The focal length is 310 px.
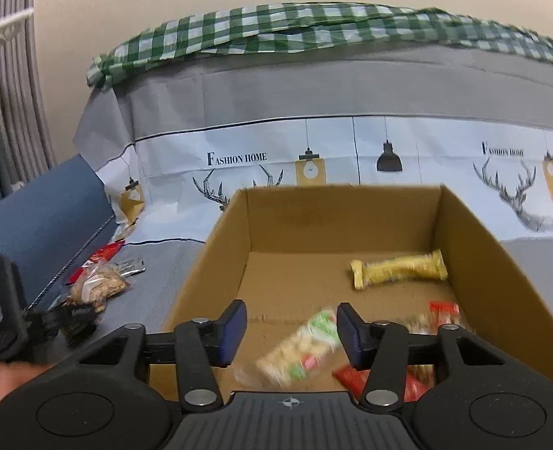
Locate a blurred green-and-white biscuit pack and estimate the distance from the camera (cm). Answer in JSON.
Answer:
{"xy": [299, 351], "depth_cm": 25.0}

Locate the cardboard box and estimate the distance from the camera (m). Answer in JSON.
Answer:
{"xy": [336, 215], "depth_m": 0.395}

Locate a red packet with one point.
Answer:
(415, 389)

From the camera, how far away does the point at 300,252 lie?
43.1 centimetres

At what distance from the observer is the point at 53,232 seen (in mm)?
412

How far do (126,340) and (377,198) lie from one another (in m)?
0.349

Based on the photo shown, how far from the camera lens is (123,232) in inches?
23.16

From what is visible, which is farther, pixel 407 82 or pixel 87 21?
pixel 87 21

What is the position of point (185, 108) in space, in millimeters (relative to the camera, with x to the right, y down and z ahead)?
(-198, -252, 615)

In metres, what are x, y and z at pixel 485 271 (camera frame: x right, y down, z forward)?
(0.206, 0.044, 0.251)

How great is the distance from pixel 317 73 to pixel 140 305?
536 mm

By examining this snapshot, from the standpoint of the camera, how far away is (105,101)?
0.587 metres

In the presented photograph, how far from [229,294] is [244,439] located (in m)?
0.297

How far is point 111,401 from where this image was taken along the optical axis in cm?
5.0

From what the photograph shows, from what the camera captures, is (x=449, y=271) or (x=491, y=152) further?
(x=491, y=152)

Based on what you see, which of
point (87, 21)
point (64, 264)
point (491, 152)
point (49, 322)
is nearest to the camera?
point (49, 322)

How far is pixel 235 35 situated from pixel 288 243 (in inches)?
17.72

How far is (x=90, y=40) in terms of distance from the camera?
0.691 m

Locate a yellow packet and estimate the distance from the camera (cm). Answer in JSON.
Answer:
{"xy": [398, 273], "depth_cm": 34.5}

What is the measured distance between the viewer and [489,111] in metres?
0.544

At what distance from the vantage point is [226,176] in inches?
25.04
